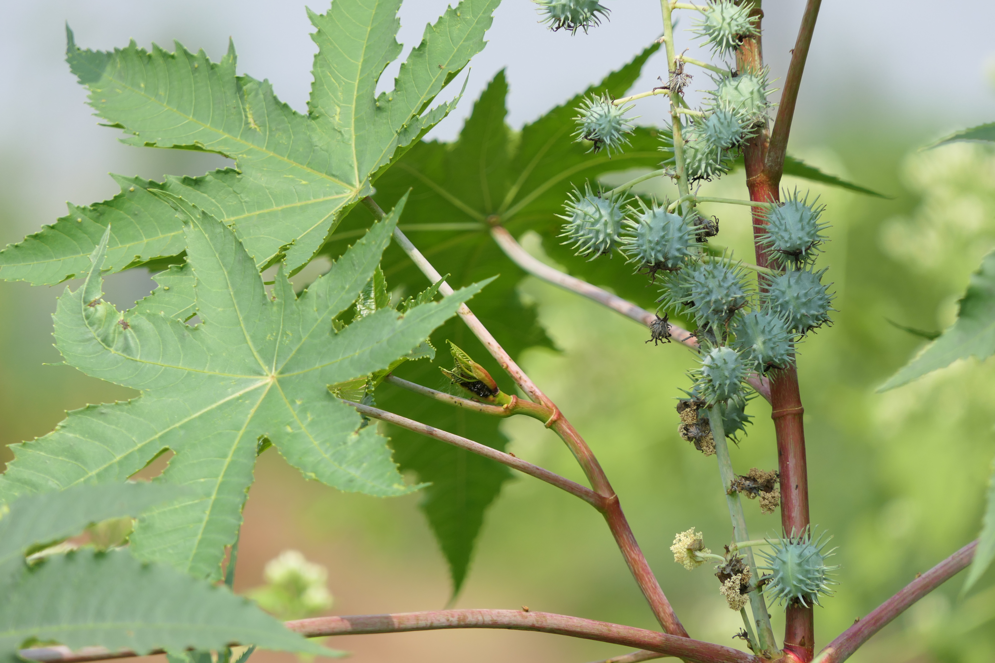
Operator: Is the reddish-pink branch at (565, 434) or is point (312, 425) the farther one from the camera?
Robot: The reddish-pink branch at (565, 434)
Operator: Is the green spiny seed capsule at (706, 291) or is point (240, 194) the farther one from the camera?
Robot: Point (240, 194)
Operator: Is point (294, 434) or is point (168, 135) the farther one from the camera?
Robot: Point (168, 135)
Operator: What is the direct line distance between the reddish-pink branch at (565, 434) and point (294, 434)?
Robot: 3.4 inches
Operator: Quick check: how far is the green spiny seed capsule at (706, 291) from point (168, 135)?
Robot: 7.4 inches
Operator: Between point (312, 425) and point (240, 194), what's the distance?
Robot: 4.1 inches
